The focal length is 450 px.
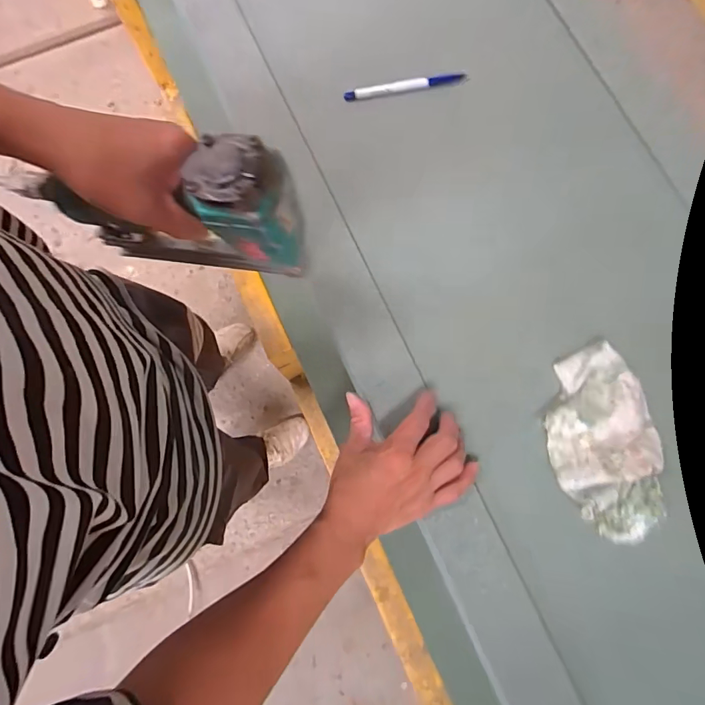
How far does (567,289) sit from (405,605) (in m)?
0.50

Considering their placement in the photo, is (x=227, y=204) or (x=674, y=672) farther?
(x=674, y=672)

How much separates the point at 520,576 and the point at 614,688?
0.20m

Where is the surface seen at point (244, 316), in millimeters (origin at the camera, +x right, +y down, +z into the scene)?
(-314, -104, 1316)

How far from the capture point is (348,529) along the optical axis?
0.39m

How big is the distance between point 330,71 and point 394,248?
2.197ft

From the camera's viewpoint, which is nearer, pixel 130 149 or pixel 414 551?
pixel 130 149

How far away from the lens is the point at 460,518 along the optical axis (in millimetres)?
432

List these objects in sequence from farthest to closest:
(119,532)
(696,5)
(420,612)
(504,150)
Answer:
1. (696,5)
2. (504,150)
3. (420,612)
4. (119,532)

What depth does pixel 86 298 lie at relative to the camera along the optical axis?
301mm

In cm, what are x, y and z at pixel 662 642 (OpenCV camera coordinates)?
(35.4, 33.1, 51.5)

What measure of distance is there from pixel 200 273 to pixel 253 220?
3.450 ft

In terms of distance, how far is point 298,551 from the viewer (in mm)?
376

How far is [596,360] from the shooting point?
0.46 m

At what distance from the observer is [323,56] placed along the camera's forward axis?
3.688 ft

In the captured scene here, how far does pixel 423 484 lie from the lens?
40.7cm

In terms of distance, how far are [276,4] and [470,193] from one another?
0.85 meters

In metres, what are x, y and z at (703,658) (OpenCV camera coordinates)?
(0.383, 0.334, 0.493)

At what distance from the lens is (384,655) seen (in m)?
1.09

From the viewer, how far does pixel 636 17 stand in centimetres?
158.2

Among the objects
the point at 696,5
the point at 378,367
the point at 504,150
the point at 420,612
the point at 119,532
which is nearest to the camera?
the point at 119,532

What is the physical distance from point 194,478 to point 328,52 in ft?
3.67

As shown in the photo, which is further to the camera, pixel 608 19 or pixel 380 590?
pixel 608 19
